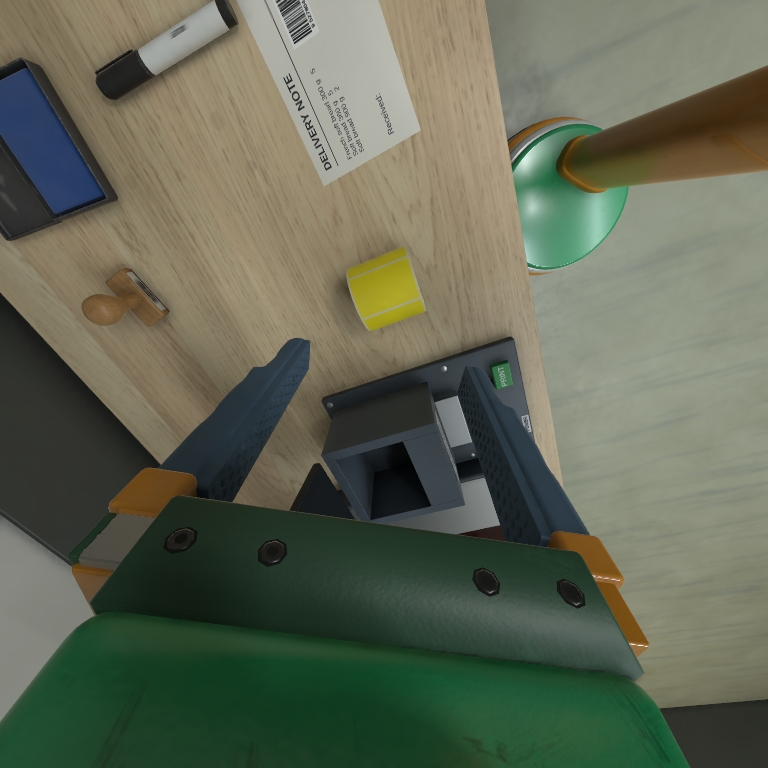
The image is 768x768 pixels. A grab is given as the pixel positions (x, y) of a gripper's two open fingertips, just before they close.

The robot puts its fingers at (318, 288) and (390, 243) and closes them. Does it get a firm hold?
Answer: No

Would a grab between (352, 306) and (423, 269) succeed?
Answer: Yes

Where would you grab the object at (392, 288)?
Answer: [[349, 303], [426, 274]]

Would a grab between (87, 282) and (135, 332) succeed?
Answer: Yes

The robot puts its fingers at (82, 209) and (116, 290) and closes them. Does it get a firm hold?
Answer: No

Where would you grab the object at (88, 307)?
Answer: [[83, 283], [140, 332]]

